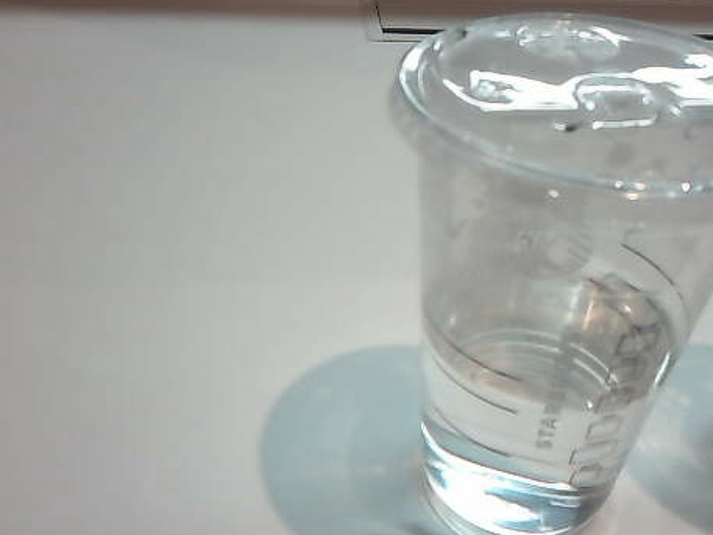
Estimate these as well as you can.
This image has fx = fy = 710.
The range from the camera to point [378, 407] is 27.6 centimetres.
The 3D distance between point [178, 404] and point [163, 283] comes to 7.9 centimetres.
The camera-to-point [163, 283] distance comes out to 33.9 centimetres.
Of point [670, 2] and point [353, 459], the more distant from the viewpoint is point [670, 2].
